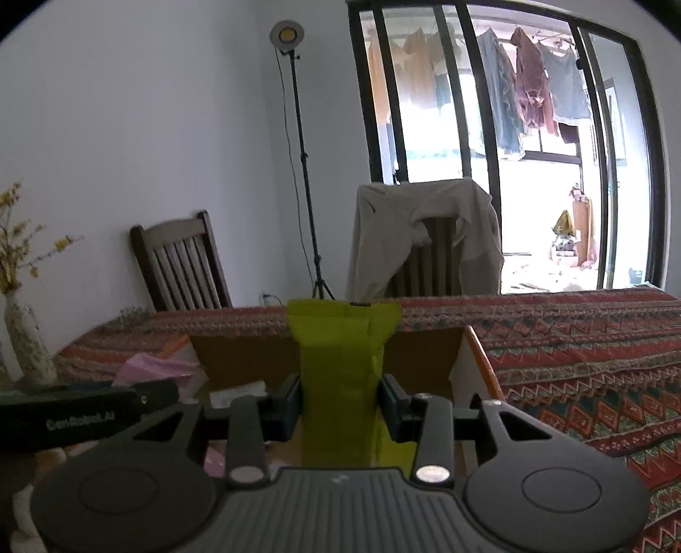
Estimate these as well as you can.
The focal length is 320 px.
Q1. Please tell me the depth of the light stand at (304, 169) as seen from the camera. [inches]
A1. roughly 59.7 inches

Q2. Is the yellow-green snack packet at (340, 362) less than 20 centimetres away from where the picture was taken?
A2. yes

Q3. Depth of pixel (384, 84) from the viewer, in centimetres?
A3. roughly 157.7 centimetres

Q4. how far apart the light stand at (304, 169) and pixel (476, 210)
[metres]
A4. roughly 0.936 metres

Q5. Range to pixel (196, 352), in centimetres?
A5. roughly 36.5 centimetres

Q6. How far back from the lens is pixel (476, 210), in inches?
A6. roughly 37.2 inches

